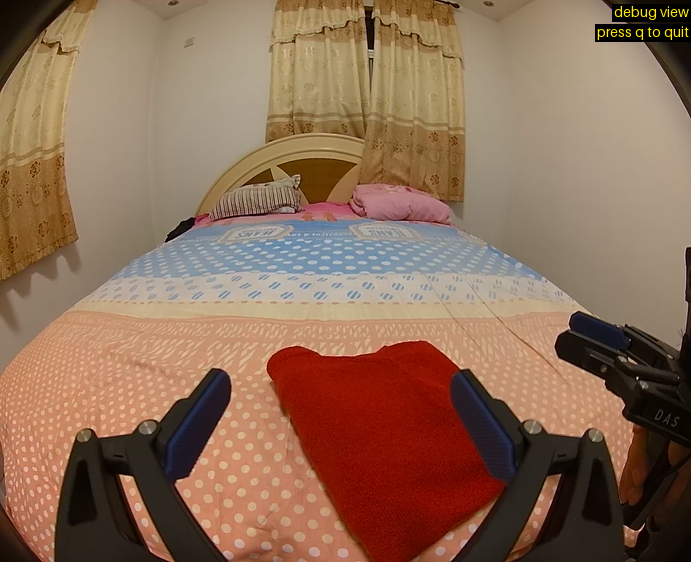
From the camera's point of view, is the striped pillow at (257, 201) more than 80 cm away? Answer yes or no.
Yes
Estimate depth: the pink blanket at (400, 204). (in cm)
140.1 cm
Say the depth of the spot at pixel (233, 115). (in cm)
155.1 cm
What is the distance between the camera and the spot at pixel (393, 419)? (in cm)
23.9 cm
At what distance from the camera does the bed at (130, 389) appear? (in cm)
28.2 cm
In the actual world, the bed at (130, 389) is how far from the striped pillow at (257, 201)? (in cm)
147.0 cm
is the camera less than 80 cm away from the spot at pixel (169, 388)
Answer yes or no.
Yes
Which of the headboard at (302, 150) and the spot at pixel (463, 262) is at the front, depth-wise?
The spot at pixel (463, 262)
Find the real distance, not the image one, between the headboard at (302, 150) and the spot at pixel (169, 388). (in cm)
179.1 cm
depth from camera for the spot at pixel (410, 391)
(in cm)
27.3 cm
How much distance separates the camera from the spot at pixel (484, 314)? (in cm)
51.8 cm
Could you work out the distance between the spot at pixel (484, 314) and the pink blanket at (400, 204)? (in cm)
104.5 cm
